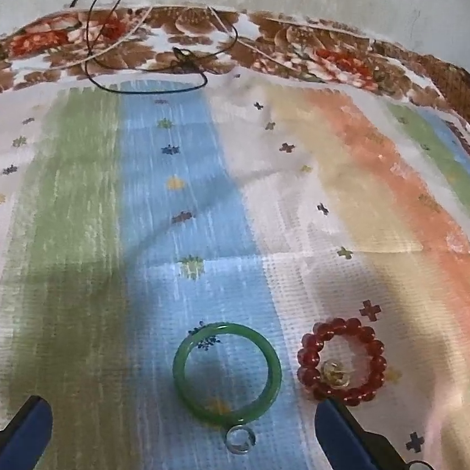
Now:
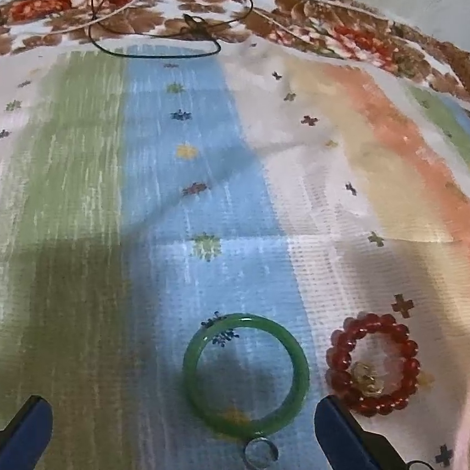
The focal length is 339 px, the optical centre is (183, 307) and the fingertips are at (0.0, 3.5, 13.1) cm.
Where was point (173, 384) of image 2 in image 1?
[166, 382]
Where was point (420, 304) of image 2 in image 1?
[387, 308]
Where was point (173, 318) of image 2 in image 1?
[165, 328]
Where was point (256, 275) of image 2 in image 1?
[235, 289]
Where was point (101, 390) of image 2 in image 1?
[105, 388]
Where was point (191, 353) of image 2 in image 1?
[179, 356]
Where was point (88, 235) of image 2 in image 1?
[92, 260]
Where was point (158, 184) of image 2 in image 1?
[150, 213]
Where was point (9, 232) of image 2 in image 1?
[22, 257]
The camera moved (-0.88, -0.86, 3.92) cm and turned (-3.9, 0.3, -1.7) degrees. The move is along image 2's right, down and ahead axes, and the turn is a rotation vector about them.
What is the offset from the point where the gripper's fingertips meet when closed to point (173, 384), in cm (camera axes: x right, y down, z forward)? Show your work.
Same point in image 1: (166, 382)
Lens distortion: small
Corrected for the turn = (166, 382) rotated by (3.9, -0.3, 1.7) degrees = (163, 358)
Shift in y = 358 − 384 = -26 px
Pixels from centre = 358 − 307 = 51 px
Depth = (focal length × move down − pixels from centre × move ahead) ÷ shift = (339 × (-0.86) − 51 × 3.92) ÷ (-26) = (-291.54 − 199.92) ÷ (-26) = -491.46 ÷ (-26) = 18.9 cm
Right of the camera = (x − centre x) × depth ÷ focal length = (173 − 183) × 18.9 ÷ 339 = -0.6 cm
Down from the camera = (y − centre y) × depth ÷ focal length = (384 − 307) × 18.9 ÷ 339 = 4.3 cm
From the fingertips = (right, down, depth) − fingertips = (-0.6, 4.3, 18.9) − (0.0, 3.5, 13.1) = (-0.6, 0.8, 5.8) cm
If I closed now, would that point be between the fingertips? no
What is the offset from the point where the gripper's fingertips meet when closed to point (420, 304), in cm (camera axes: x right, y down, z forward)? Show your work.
Same point in image 1: (387, 308)
Lens distortion: too large to triangulate
Depth ≈ 21.7 cm
Right of the camera ≈ 18.6 cm
Down from the camera ≈ -0.3 cm
From the fingertips = (right, down, depth) − fingertips = (18.6, -0.3, 21.7) − (0.0, 3.5, 13.1) = (18.6, -3.8, 8.6) cm
If I closed now, would that point be between the fingertips? no
